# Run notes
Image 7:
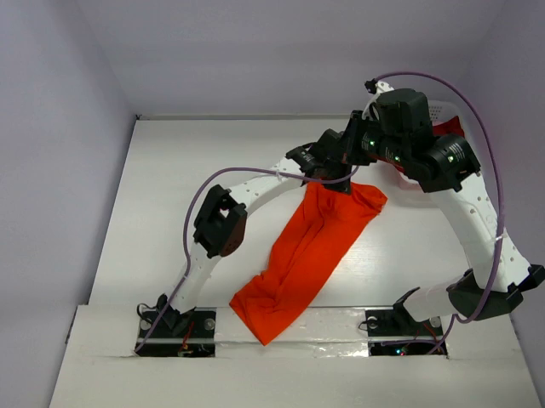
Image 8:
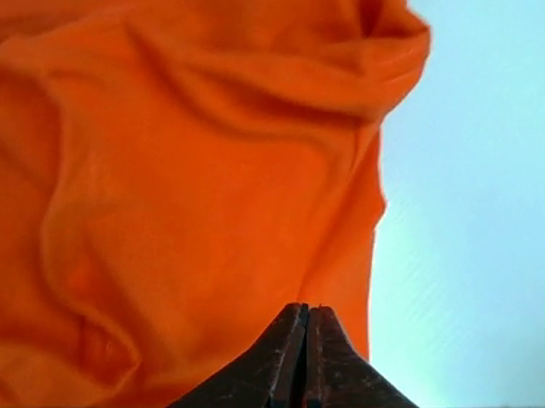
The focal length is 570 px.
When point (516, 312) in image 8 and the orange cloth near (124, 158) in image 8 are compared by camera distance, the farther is point (516, 312) in image 8.
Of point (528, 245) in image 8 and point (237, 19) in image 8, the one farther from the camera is point (528, 245) in image 8.
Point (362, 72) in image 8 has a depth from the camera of 23.7 cm.
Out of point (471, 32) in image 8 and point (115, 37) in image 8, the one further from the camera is point (471, 32) in image 8.
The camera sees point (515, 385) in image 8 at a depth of 33.6 cm.
